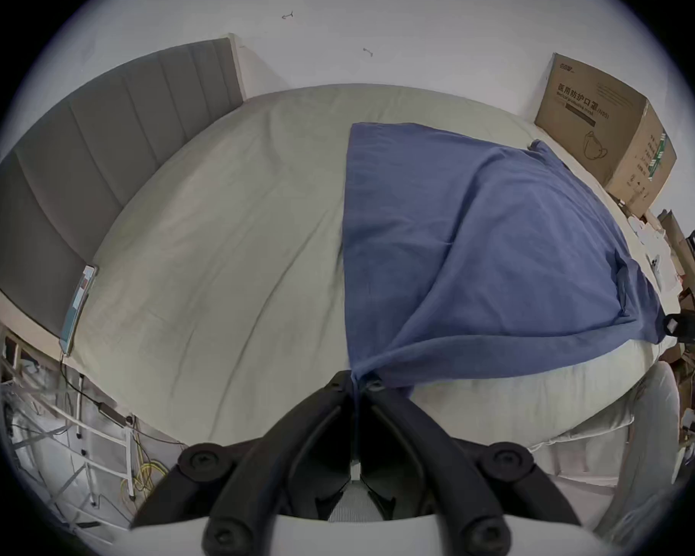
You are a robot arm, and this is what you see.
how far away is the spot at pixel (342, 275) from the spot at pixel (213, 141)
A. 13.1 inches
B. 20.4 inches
B.
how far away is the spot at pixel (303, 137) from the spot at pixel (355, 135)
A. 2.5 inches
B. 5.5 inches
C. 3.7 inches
C.
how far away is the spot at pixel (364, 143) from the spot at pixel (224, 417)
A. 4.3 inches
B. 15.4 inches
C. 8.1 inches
B.
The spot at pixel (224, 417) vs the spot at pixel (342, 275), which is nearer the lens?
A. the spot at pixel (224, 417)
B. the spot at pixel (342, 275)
A.
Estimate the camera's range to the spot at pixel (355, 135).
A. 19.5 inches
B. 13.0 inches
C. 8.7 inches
B.
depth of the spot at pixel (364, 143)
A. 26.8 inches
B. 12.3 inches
B.
